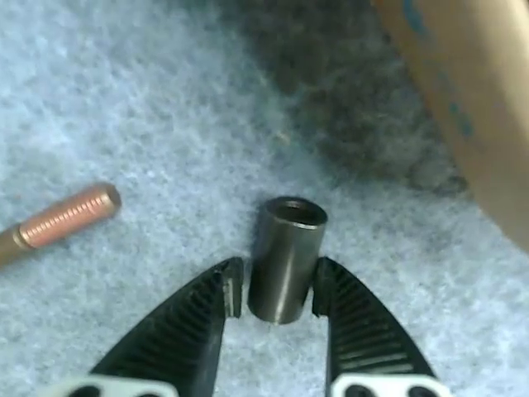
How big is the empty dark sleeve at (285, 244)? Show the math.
Physical size ≈ 3.8 cm
Opposite edges: (267, 321), (297, 198)
Apparent size = √((297 − 267)² + (321 − 198)²) = 127 px
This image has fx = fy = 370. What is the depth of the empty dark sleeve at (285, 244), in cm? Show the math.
Distance = focal length × physical size / apparent size = 370 × 3.8 / 127 = 11.1 cm
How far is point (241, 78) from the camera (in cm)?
9.7
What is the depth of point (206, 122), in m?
0.101
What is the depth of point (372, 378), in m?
0.075
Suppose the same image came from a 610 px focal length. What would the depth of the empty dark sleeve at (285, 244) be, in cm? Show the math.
Distance = focal length × physical size / apparent size = 610 × 3.8 / 127 = 18.3 cm
